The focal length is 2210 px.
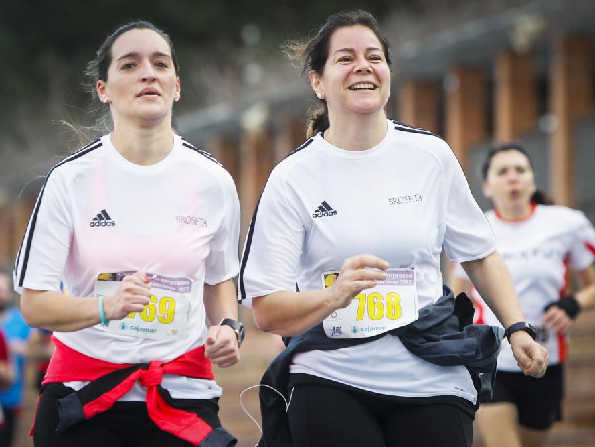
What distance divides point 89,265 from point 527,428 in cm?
583

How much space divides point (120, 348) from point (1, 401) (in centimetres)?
1145

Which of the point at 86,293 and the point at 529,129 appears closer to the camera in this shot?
the point at 86,293

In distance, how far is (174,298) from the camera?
26.1 feet

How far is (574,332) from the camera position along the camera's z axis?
24.4m

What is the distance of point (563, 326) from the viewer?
1263cm

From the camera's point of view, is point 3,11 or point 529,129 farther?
point 3,11

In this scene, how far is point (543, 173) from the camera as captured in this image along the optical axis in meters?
28.0

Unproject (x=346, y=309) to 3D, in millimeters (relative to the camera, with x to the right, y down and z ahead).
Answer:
(170, 300, 7677)

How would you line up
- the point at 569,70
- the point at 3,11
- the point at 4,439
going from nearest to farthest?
the point at 4,439, the point at 569,70, the point at 3,11

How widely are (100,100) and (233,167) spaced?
32904 millimetres

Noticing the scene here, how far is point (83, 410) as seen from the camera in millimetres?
7738

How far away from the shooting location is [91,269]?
315 inches

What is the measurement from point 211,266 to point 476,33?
1950 cm

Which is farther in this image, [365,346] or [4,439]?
[4,439]

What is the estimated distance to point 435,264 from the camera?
26.3 ft

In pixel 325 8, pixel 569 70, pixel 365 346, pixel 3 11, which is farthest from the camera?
pixel 3 11

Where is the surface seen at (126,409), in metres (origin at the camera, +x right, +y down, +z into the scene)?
(-0.61, 0.66, 7.86)

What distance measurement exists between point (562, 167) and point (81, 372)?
19.1 metres

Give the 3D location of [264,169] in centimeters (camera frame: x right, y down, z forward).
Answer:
(-60, -97, 3947)

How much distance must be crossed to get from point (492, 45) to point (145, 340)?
21.2 m

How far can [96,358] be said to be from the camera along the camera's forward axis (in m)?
7.95

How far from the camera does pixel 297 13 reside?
39.2 m
